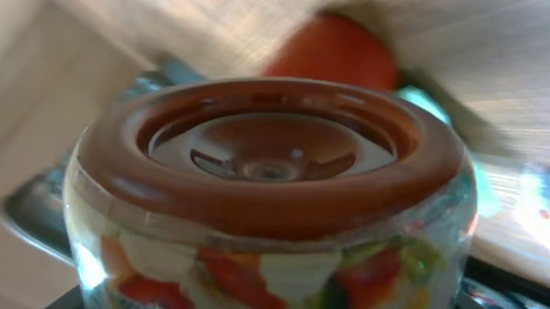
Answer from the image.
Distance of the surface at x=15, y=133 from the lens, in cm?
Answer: 81.7
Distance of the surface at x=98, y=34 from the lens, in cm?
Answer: 78.3
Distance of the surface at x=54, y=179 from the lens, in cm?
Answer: 46.0
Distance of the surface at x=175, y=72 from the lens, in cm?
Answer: 50.8
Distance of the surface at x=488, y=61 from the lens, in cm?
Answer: 14.3
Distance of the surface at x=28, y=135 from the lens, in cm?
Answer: 82.4
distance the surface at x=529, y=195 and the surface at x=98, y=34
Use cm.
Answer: 81.3
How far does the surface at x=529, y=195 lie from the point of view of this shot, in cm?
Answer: 22.3
